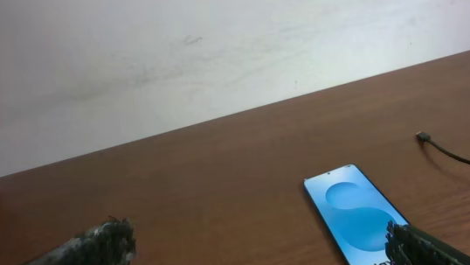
Find the depth of the phone at (357,212). (Unit: centimetres) Answer: 31.1 centimetres
what sideways move puts the gripper in line with the phone at (357,212)? (Unit: centimetres) Answer: Right: 10.1 centimetres
